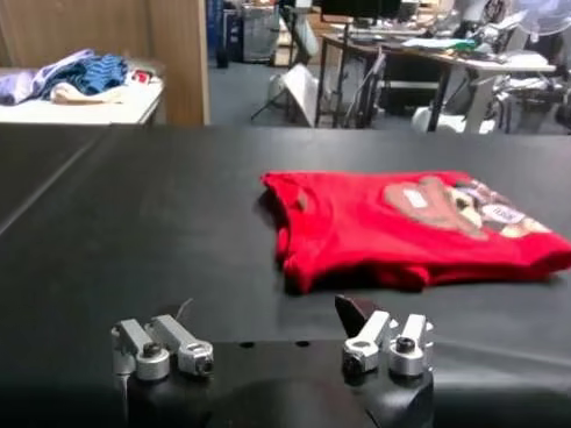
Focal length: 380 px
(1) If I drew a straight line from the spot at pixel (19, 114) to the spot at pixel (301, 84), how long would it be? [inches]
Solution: 111.6 in
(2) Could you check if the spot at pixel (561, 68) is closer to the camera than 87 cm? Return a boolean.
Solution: False
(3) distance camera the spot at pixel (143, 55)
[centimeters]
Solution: 139.4 cm
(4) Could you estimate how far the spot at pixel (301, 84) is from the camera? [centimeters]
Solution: 336.2 cm
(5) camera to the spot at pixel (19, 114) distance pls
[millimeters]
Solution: 771 mm
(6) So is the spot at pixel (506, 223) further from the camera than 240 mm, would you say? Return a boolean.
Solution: True
